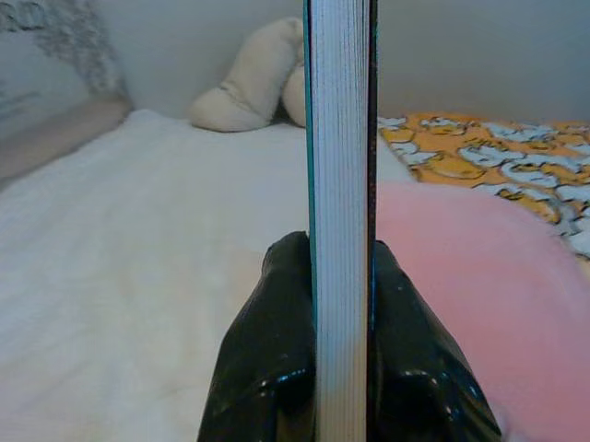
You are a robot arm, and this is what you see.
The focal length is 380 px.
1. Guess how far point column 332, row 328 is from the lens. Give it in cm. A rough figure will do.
6cm
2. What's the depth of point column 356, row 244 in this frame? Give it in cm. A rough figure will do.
6cm
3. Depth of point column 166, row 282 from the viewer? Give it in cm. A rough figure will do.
46cm
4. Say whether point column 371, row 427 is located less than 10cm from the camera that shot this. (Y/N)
Y
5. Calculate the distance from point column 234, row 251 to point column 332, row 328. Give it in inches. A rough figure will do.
18in
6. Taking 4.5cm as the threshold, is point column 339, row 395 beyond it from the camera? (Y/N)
Y
